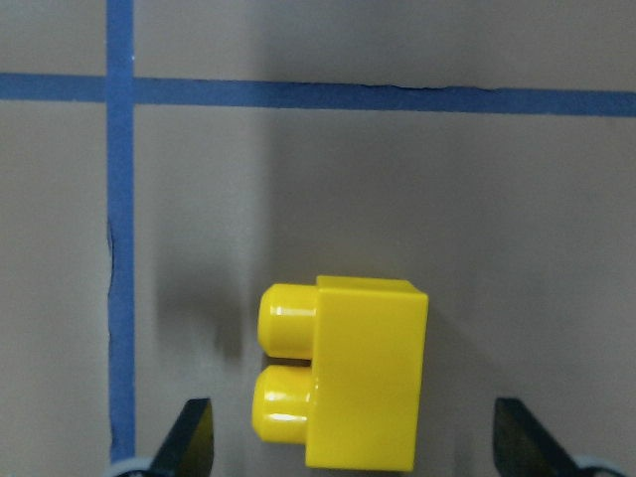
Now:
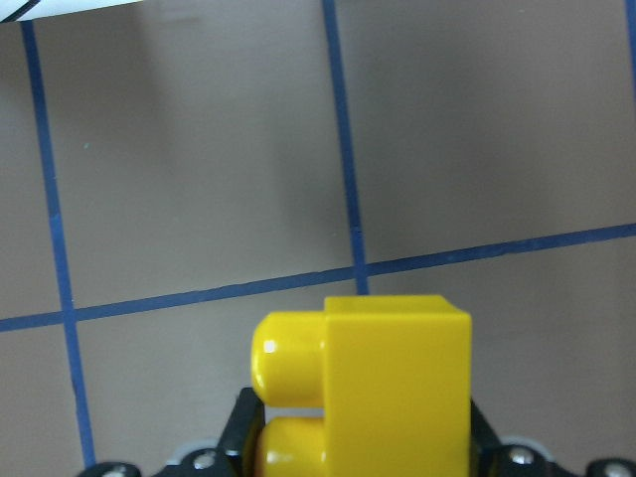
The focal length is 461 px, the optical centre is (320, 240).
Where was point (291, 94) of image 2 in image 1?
out of view
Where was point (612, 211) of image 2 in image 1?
out of view
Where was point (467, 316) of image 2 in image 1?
moved
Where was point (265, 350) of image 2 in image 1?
moved
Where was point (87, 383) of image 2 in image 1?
[136, 241]
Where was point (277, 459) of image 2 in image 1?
moved
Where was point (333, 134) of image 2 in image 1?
out of view
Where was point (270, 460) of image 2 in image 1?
moved
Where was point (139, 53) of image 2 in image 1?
out of view
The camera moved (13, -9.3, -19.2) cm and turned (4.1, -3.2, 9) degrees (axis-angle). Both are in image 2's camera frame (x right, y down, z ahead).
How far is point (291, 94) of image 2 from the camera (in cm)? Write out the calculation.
Match in image 1: out of view, so can't triangulate
Depth ≈ 37.2 cm
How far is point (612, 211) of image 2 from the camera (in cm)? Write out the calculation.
Match in image 1: out of view, so can't triangulate
Depth ≈ 37.2 cm
